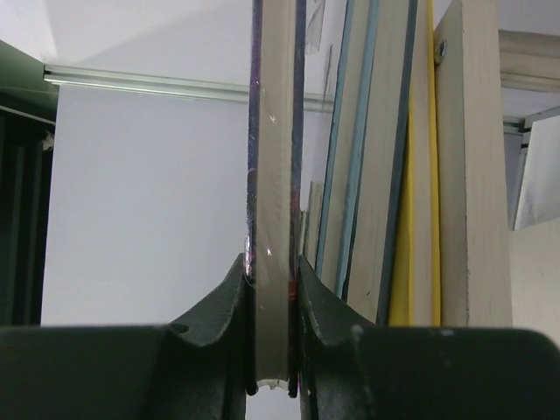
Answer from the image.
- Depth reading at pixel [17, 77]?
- About 133.8 cm
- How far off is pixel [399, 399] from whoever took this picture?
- About 3.0 cm
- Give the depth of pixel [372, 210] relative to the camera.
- About 15.3 cm
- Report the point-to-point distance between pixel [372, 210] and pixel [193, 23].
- About 46.3 cm
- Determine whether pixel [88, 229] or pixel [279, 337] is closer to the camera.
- Pixel [279, 337]
